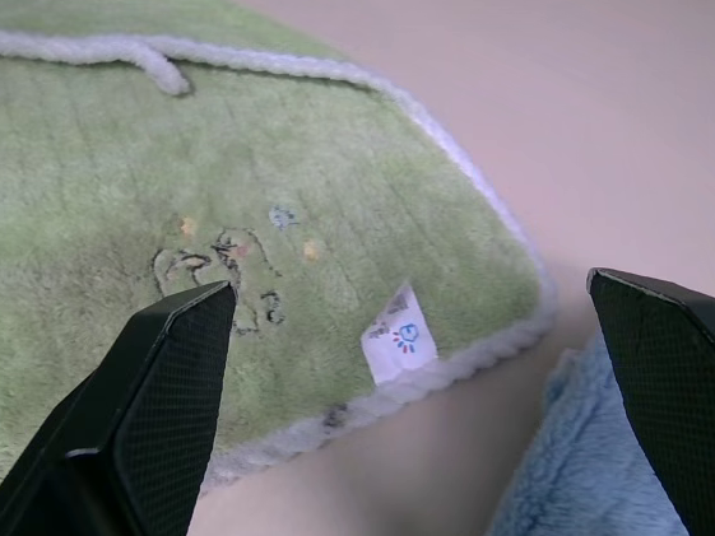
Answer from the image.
The spot at [273, 475] lies at roughly 5.5 in from the camera.
From where the picture was taken, the spot at [676, 50] is about 11.8 in away.
Along the camera's viewing axis, the spot at [507, 480] is 5.7 in out.
The distance between the lens and the spot at [297, 173] is 8.3 in.
